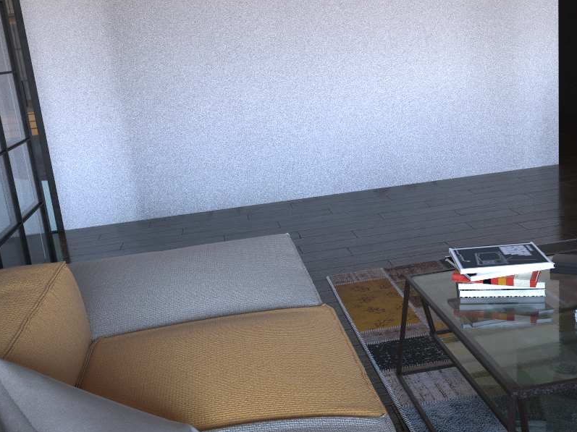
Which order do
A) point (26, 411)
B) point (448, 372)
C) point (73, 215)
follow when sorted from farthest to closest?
point (73, 215), point (448, 372), point (26, 411)

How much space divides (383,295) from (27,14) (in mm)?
3179

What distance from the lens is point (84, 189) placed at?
15.6 ft

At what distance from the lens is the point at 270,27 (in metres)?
4.65

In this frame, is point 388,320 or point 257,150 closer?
point 388,320

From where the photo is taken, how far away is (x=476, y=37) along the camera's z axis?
16.0 feet

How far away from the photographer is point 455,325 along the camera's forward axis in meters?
1.77

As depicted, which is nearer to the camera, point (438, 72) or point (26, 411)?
point (26, 411)

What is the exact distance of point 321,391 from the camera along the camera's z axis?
1.55 m

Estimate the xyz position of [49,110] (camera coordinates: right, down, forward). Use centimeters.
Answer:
(-171, -76, 460)

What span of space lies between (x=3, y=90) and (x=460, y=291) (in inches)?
101

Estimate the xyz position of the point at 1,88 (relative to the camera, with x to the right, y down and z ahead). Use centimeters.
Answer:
(-147, -65, 329)

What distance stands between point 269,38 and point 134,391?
11.5 feet

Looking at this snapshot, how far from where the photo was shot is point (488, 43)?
4.90 metres

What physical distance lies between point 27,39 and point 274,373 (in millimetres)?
3729

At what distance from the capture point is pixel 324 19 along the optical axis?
15.4 ft

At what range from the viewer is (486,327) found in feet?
5.69

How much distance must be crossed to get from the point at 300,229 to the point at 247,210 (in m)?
0.74

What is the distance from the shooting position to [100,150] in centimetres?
471

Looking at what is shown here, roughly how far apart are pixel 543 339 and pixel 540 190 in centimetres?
312

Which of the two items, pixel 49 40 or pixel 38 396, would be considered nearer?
pixel 38 396

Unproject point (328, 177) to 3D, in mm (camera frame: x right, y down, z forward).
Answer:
(311, -300, 4997)

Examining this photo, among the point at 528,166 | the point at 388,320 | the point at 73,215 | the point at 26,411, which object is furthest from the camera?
the point at 528,166
